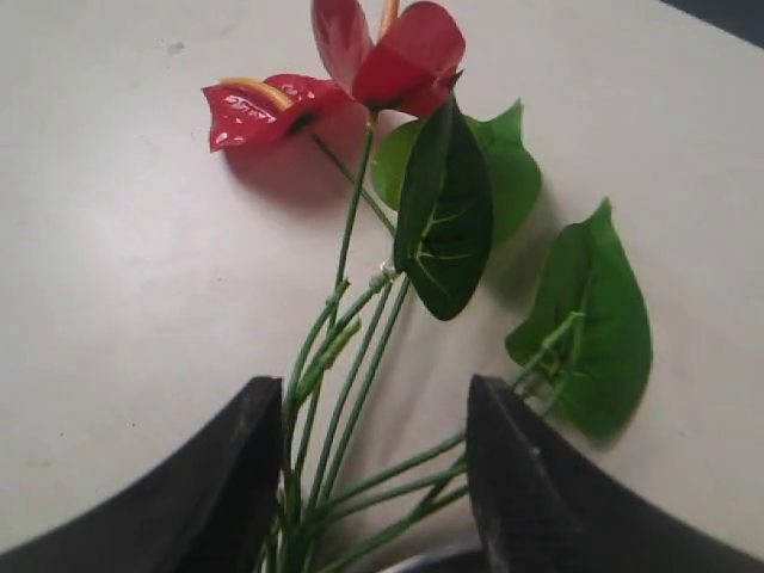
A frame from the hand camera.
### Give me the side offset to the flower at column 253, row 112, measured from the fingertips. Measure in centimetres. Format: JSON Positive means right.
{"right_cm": -6.3}

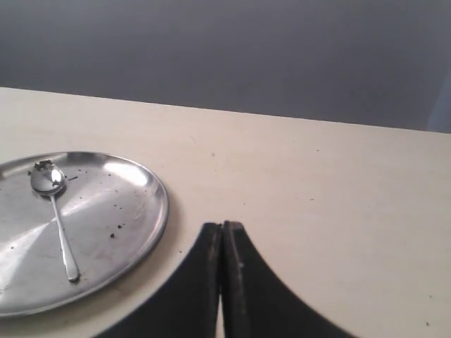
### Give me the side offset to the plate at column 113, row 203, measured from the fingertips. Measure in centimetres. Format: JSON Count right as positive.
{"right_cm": -12.8}

